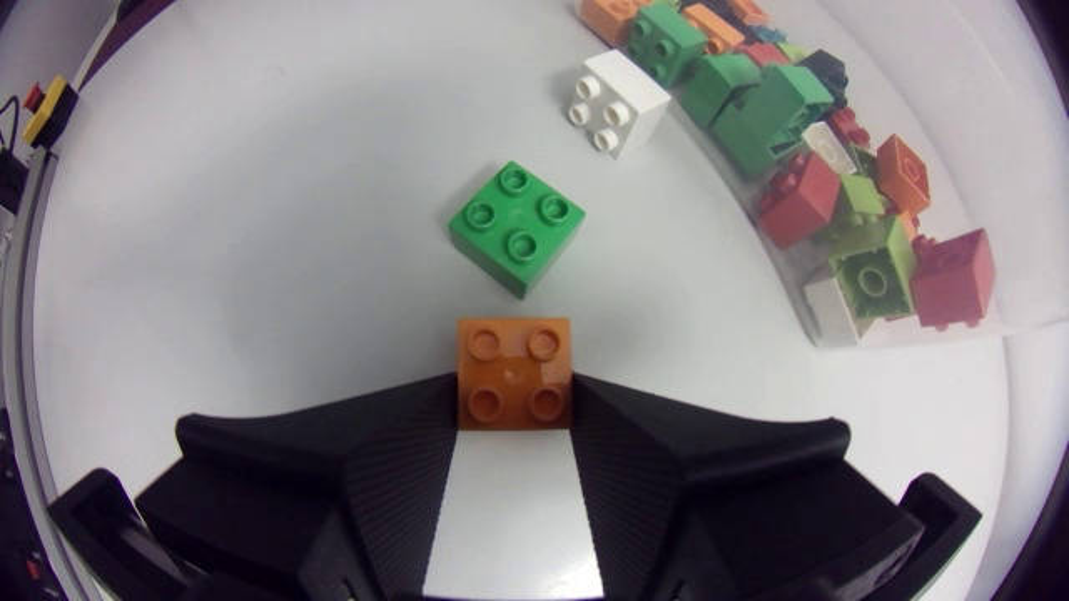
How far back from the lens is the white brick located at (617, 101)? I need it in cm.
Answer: ~12.4 centimetres.
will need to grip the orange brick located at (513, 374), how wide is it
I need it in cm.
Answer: ~2.9 centimetres.
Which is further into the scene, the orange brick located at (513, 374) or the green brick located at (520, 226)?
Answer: The green brick.
